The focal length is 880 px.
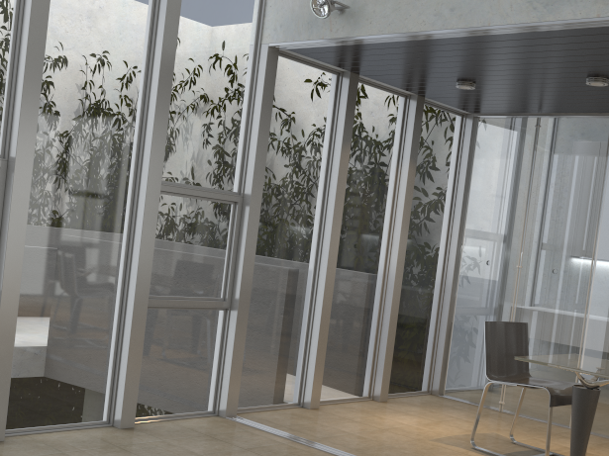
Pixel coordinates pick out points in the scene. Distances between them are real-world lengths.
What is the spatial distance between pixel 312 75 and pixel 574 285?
289 centimetres

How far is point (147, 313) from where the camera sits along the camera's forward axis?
5849 millimetres

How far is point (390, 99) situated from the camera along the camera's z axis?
7.56 metres

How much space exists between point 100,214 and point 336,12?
2.03 metres

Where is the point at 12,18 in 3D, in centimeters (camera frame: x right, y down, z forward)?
(-163, -117, 501)

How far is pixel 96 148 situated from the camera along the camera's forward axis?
215 inches

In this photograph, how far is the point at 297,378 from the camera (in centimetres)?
699

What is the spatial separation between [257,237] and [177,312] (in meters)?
0.89

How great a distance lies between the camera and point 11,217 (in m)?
4.96

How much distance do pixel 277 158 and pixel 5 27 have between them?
2280 mm

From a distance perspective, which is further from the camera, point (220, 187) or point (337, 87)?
point (337, 87)

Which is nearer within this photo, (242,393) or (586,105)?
(242,393)

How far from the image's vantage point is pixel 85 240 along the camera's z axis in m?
5.46

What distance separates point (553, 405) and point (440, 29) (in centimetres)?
258

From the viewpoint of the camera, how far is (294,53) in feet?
21.5

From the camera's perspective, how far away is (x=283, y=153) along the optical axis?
21.9ft

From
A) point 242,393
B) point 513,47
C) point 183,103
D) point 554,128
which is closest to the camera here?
point 513,47

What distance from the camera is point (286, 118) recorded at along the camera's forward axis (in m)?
6.66

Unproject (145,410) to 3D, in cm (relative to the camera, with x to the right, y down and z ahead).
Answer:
(-108, 124, 590)

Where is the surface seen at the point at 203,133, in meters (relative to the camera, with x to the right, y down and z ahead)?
(-0.69, -0.65, 6.08)

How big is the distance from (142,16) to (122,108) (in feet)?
1.97

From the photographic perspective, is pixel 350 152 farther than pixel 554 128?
No

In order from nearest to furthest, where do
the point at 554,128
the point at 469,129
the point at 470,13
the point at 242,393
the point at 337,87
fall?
1. the point at 470,13
2. the point at 242,393
3. the point at 337,87
4. the point at 554,128
5. the point at 469,129
